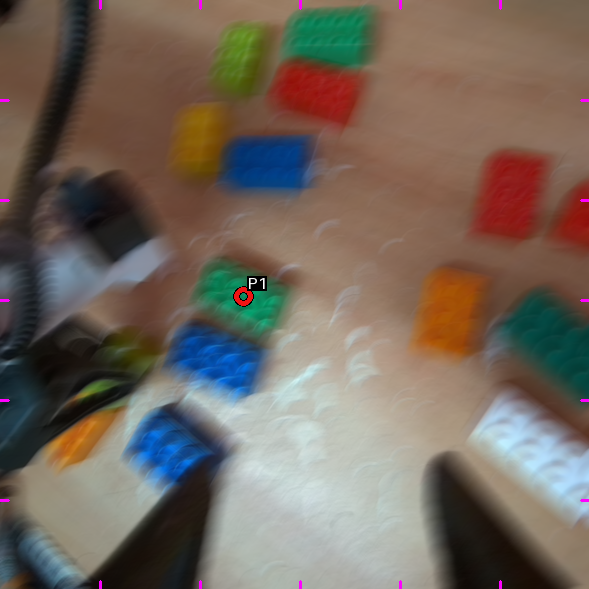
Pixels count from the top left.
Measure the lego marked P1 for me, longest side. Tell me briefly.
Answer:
Maybe 6.7cm.
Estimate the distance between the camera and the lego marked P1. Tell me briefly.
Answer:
23.9cm or so.
